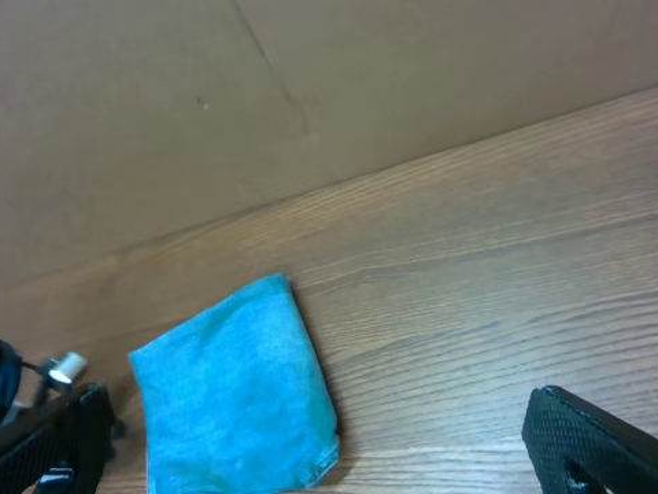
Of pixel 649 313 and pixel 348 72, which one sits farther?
pixel 348 72

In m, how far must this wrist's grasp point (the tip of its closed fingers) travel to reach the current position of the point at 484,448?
0.426

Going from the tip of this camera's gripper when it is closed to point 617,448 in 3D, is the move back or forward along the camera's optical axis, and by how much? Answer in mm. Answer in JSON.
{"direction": "back", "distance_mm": 27}

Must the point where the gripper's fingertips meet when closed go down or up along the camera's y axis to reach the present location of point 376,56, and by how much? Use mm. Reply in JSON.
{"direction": "up", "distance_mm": 250}

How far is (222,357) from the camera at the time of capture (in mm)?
559

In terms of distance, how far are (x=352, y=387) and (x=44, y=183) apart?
52.9cm

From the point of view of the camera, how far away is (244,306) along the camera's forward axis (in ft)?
1.885

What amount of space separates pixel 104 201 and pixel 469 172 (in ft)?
1.792

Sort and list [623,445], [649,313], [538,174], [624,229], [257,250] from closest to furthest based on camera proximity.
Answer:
[623,445] → [649,313] → [624,229] → [538,174] → [257,250]

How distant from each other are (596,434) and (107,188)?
2.323 ft

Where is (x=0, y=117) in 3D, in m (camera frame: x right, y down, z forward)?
(-0.408, -0.161, 0.536)

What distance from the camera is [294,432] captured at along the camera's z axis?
47.0 centimetres

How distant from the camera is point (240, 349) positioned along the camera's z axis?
0.553 metres

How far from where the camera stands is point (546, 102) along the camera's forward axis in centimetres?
57.3

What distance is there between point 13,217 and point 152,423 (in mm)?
426

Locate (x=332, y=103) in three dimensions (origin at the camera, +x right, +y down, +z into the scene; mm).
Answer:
(4, -179, 556)

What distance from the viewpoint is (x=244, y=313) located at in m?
0.570

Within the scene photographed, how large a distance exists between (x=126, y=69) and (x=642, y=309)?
60.8 centimetres

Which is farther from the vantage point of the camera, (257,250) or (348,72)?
(257,250)

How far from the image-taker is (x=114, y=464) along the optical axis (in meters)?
0.609

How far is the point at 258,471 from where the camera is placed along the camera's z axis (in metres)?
0.476

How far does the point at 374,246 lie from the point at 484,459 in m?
0.282

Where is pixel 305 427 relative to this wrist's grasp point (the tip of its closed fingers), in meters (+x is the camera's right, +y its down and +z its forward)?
(-0.023, 0.155, 0.371)

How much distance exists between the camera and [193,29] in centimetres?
46.1

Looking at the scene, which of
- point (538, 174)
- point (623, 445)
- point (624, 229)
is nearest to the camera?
point (623, 445)

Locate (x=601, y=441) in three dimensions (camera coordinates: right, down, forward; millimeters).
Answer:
(44, 31, 72)

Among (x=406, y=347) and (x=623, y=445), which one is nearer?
(x=623, y=445)
